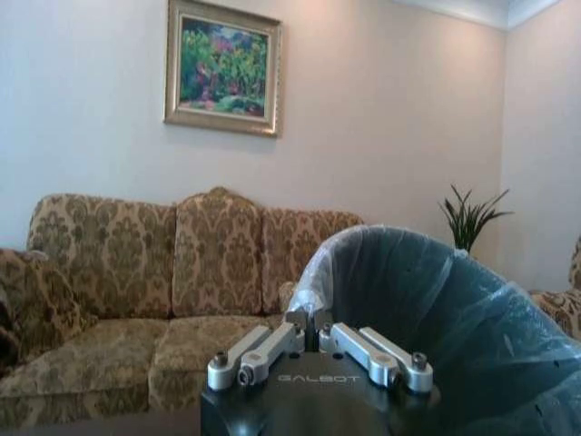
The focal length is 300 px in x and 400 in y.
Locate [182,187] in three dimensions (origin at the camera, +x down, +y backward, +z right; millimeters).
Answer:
(-172, -2072, -788)

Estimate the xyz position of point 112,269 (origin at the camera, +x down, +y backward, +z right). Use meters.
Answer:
(0.208, -1.641, -1.019)

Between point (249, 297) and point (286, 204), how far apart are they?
0.67 m

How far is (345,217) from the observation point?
6.866 ft

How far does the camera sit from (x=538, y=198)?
2634mm

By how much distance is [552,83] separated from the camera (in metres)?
2.51

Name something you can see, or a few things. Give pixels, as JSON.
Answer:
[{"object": "bin", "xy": [454, 309]}]

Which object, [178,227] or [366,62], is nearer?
[178,227]

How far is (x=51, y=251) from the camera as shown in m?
1.57

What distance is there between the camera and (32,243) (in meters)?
1.54

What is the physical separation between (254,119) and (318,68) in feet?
1.99

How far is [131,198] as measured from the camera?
1.99 meters

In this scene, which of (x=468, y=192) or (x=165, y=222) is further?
(x=468, y=192)

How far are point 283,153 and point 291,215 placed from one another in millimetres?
458

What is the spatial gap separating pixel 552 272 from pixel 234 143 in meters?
2.84

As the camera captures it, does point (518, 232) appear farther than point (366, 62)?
Yes

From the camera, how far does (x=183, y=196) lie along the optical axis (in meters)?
2.07

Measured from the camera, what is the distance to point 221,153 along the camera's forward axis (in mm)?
2146
